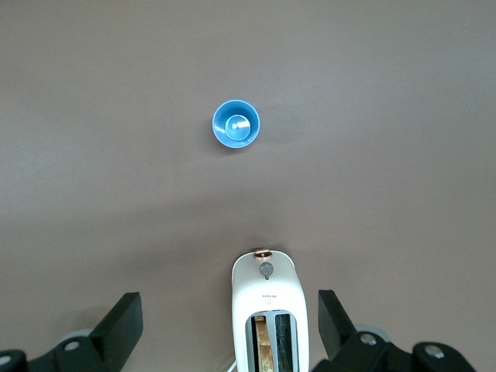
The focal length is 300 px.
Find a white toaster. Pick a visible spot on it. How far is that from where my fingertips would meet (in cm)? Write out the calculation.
Where the fingertips would meet: pixel (230, 296), depth ~ 16.4 cm
White toaster: pixel (269, 306), depth ~ 50.7 cm
Ahead = object depth - fingertip depth = 50.7 - 16.4 = 34.3 cm
Right of the fingertips ~ 4.4 cm
Down from the fingertips ~ 14.2 cm
Straight-line distance = sqrt(ahead**2 + right**2 + down**2) = sqrt(34.3**2 + 4.4**2 + 14.2**2) = 37.4 cm
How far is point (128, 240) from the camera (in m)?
0.653
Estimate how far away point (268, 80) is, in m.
0.607
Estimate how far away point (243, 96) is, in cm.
61.1
